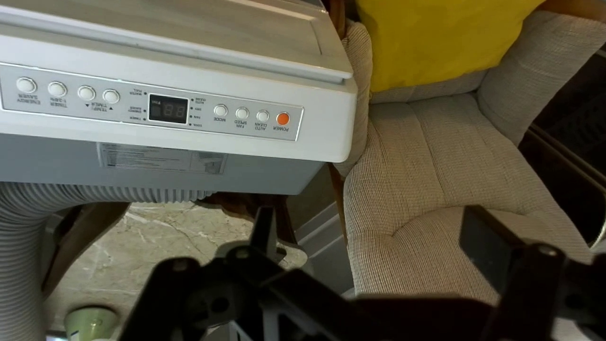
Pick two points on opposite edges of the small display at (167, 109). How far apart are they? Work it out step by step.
True size: about 2.9 cm
Edges: (166, 122), (169, 97)
Size in the image = sqrt((169 - 166)^2 + (122 - 97)^2) = 25 px
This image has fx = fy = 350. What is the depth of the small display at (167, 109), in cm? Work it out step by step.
Distance = focal length * true size / size in the image = 350 * 2.9 / 25 = 40.6 cm
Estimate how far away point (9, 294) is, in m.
0.788
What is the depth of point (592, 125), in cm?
122.0
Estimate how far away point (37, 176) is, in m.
0.453
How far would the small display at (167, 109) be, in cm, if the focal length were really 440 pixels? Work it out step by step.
Distance = focal length * true size / size in the image = 440 * 2.9 / 25 = 51.0 cm
